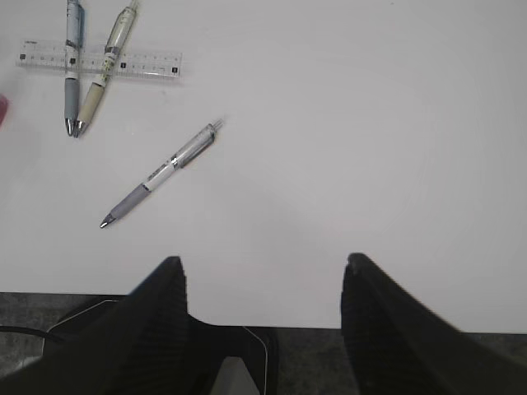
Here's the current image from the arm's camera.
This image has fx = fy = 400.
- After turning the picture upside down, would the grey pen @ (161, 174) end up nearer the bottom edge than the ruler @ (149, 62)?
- No.
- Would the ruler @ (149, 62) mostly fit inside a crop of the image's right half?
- No.
